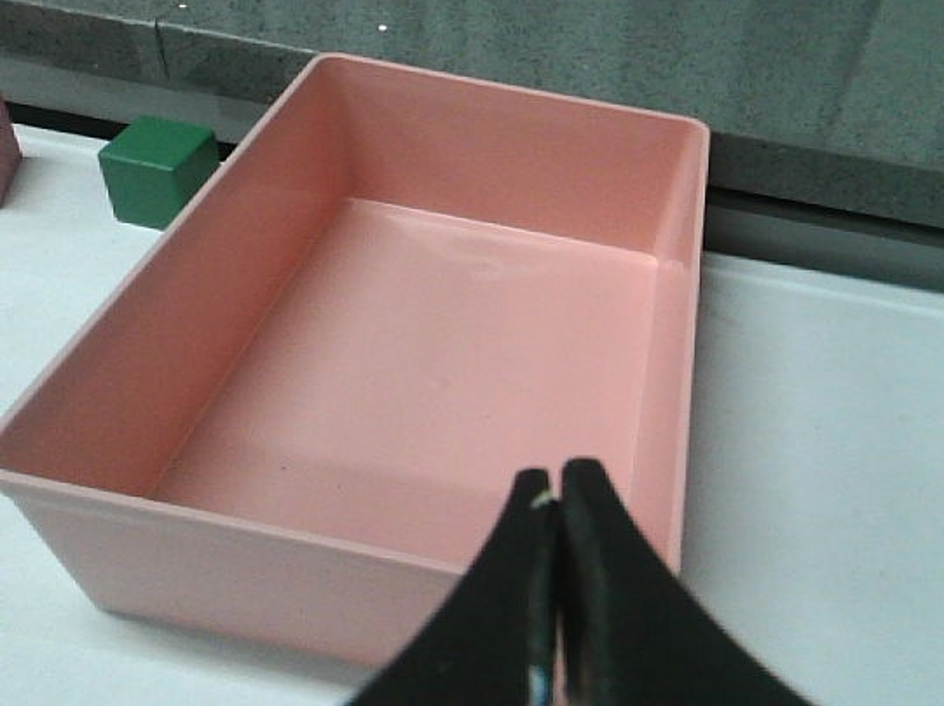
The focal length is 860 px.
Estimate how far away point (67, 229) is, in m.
0.521
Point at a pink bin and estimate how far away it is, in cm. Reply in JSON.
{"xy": [424, 293], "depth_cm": 51.7}
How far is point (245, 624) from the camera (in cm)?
34.5
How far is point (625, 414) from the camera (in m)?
0.468
